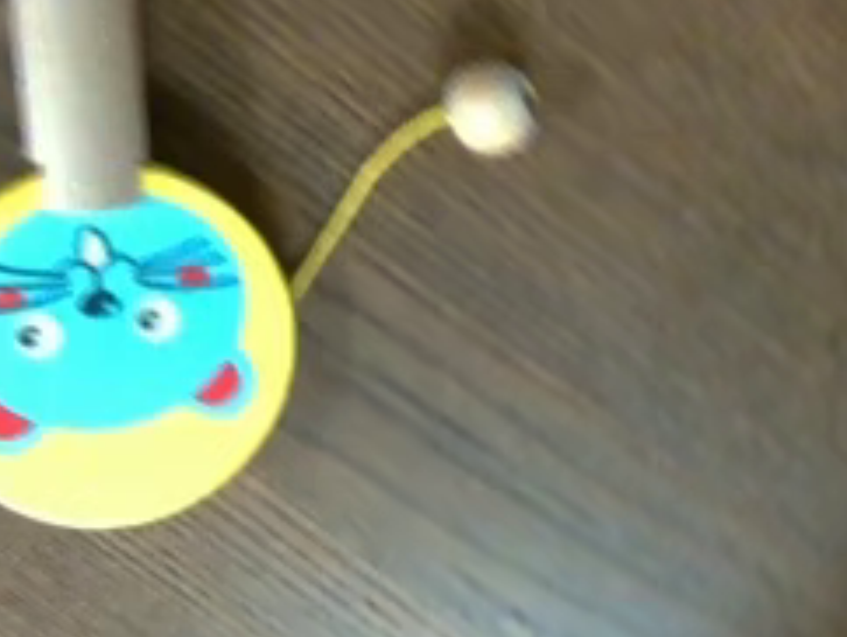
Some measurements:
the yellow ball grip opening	12 millimetres.
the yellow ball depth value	159 millimetres.
